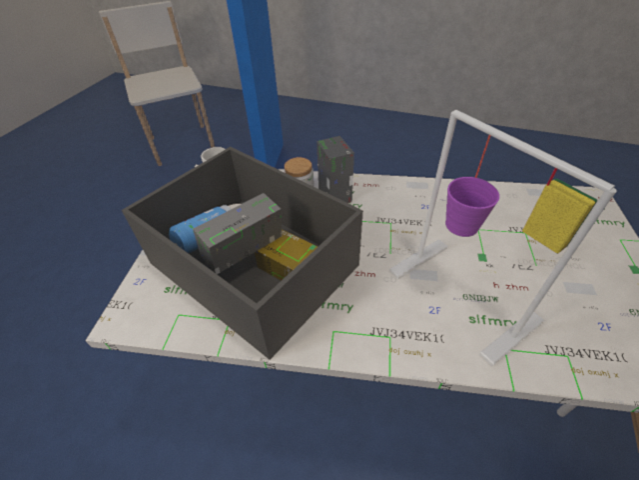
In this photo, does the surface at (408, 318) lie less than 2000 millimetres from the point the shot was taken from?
Yes.
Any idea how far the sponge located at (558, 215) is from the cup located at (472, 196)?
Around 144 millimetres.
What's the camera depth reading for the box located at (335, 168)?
Around 932 millimetres.
